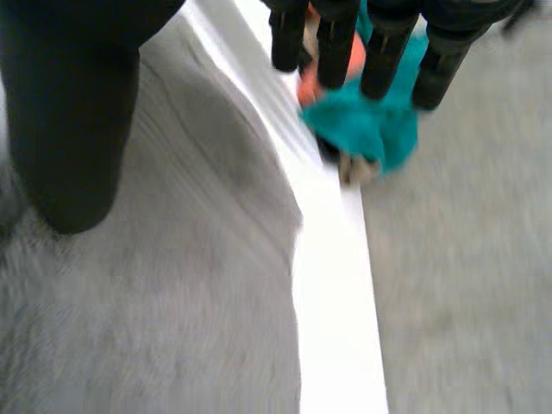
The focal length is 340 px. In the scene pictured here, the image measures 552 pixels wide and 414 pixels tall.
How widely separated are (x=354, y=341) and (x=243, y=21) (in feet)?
1.331

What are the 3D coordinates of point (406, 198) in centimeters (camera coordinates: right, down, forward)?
(26.6, -1.1, 67.5)

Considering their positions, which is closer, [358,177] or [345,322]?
[345,322]

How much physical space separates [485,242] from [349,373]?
1.143 ft

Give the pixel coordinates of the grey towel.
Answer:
(173, 294)

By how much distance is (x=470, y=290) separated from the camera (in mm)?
551

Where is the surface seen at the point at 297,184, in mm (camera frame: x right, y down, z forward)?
(28, -22, 379)

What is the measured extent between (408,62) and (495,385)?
0.474m

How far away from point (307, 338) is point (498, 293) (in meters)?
0.390

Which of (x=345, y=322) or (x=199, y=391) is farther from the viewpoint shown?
(x=345, y=322)

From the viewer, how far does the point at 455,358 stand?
0.520 m

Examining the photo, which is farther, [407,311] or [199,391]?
[407,311]

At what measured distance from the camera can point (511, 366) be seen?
19.04 inches

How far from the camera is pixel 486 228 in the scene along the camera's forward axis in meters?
0.581

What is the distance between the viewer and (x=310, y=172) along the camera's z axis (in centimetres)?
42.9

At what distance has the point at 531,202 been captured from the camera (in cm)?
56.4

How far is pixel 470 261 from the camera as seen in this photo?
57.0cm

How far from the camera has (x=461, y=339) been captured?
0.528 metres
